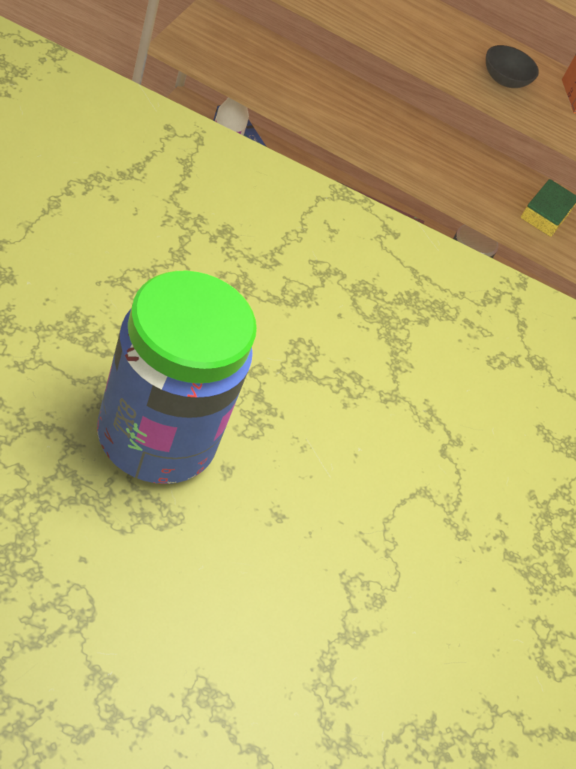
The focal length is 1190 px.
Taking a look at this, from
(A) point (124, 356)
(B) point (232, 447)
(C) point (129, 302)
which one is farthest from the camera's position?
(C) point (129, 302)

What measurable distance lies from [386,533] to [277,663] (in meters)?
0.099

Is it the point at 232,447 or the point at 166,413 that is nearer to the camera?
the point at 166,413

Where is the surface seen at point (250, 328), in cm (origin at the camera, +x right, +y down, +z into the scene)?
(-1.7, -2.6, 54.4)

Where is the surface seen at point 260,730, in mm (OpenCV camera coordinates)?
(-12, 156, 534)

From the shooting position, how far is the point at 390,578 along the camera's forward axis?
602 mm

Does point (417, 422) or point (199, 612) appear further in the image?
point (417, 422)

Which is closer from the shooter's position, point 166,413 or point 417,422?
point 166,413

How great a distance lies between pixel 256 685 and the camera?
547 millimetres

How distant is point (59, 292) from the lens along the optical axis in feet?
2.157

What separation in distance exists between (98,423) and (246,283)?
147mm

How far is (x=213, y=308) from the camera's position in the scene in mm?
546

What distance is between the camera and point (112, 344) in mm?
645

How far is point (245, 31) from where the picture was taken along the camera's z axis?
1.988 metres

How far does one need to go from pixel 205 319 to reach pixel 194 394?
35mm

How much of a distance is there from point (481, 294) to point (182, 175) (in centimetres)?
20.3

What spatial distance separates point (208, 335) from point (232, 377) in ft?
0.080

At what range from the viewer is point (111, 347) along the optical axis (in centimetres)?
64.4

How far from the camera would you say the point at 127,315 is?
55.4 centimetres

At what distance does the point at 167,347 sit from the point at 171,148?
10.50 inches

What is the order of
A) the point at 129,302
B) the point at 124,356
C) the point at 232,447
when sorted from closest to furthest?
the point at 124,356 < the point at 232,447 < the point at 129,302

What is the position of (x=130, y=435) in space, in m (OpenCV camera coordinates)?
(-0.076, 0.024, 0.569)

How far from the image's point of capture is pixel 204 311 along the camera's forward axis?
1.782ft
